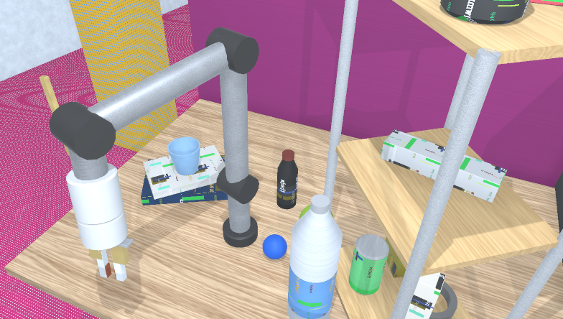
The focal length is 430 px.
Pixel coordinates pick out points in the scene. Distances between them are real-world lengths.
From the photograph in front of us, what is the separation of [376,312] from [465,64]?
0.505m

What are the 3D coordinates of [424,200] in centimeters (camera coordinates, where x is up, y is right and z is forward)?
(-6.4, 22.6, 67.6)

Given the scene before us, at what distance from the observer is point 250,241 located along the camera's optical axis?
997mm

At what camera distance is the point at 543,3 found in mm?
479

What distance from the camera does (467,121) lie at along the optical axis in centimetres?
40.8

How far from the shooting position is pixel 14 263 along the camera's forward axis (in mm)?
950

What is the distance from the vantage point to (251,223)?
3.330 ft

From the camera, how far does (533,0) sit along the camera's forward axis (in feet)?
1.574

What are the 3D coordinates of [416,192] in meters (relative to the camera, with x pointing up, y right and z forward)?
(-0.054, 0.217, 0.689)

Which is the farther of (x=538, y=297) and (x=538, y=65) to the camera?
(x=538, y=65)

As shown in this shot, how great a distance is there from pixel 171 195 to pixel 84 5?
1.591 m

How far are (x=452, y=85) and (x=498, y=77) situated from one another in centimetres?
11.1

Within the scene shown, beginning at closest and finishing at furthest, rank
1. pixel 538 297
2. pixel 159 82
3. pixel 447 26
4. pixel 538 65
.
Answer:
pixel 447 26, pixel 159 82, pixel 538 297, pixel 538 65

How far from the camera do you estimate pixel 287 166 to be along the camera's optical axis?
3.373 feet

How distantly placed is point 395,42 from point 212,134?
61.4 centimetres

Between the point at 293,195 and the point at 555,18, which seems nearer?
the point at 555,18

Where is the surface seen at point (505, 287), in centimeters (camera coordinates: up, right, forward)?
(-27.9, 48.7, 93.2)

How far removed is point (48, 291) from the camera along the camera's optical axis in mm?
914

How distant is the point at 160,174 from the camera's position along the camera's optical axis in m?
1.127

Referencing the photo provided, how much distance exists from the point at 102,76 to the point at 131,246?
1741mm

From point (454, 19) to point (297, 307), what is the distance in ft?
1.910

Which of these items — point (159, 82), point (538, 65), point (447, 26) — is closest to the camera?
point (447, 26)
